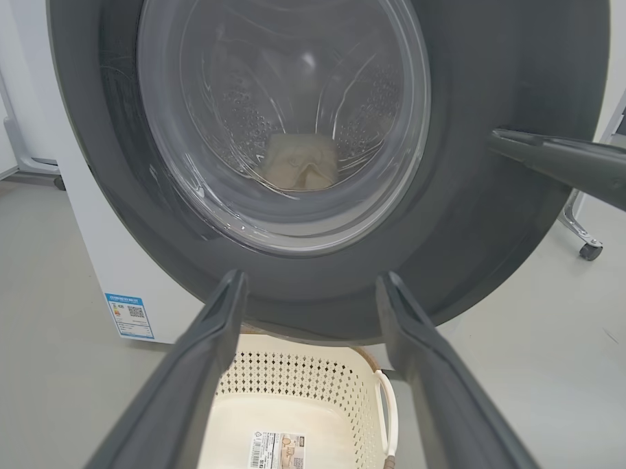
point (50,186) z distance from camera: 45.3 in
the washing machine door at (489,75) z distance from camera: 7.8 in
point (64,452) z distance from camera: 18.6 in
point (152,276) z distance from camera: 20.4 in
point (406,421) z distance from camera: 21.6 in
